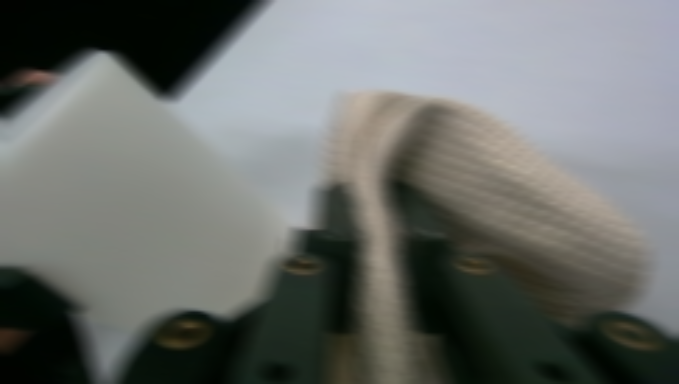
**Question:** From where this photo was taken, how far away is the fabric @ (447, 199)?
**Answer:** 0.10 metres.

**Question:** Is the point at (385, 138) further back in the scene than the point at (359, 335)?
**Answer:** Yep.

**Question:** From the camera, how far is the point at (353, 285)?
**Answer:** 0.08 metres.

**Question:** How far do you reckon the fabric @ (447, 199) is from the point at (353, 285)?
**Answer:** 0.04 metres.

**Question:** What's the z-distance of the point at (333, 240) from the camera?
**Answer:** 0.08 metres.

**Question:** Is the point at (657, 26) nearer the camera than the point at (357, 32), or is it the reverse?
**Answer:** The point at (657, 26).

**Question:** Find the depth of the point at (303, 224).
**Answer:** 0.20 metres.

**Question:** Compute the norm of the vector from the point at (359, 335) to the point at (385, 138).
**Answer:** 0.05 metres.

